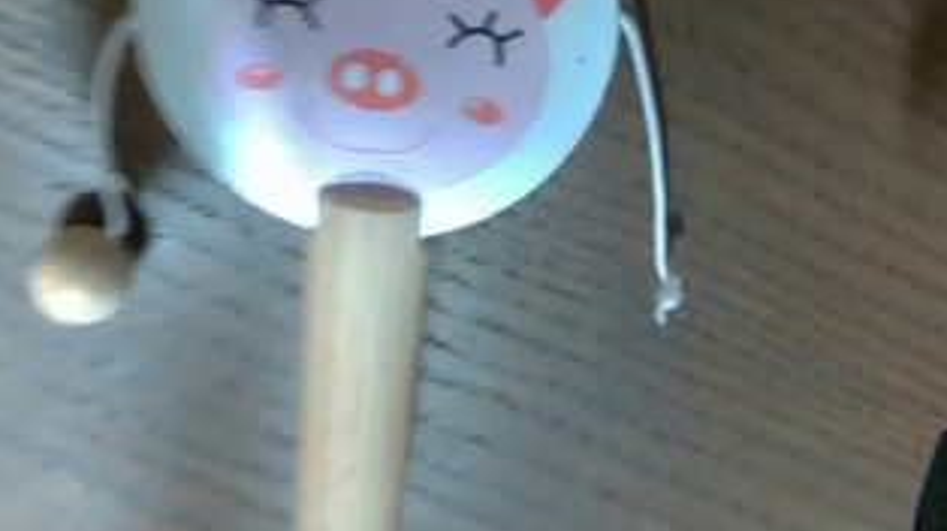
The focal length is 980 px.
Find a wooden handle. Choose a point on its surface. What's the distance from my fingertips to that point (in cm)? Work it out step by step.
Where the fingertips would meet: at (426, 481), depth ≈ 9.5 cm
Wooden handle: at (363, 254), depth ≈ 10.9 cm
Forward = object depth − fingertip depth = 10.9 − 9.5 = 1.4 cm
Right of the fingertips ≈ -0.7 cm
Down from the fingertips ≈ -2.0 cm
Straight-line distance = √(forward² + right² + down²) = √(1.4² + (-0.7)² + (-2.0)²) = 2.5 cm
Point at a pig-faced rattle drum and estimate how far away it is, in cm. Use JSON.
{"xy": [378, 22], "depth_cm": 10.0}
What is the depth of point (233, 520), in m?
0.151
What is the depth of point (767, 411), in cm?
13.9
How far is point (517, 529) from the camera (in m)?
0.151
